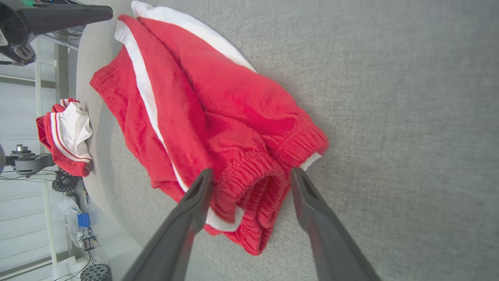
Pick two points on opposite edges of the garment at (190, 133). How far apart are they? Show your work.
Physical size ≈ 13.9 cm
Opposite edges: (151, 182), (248, 63)
Apparent size = √((248 − 151)² + (182 − 63)²) = 154 px
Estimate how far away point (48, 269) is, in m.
1.681
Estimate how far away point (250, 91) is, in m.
0.135
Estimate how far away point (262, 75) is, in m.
0.142
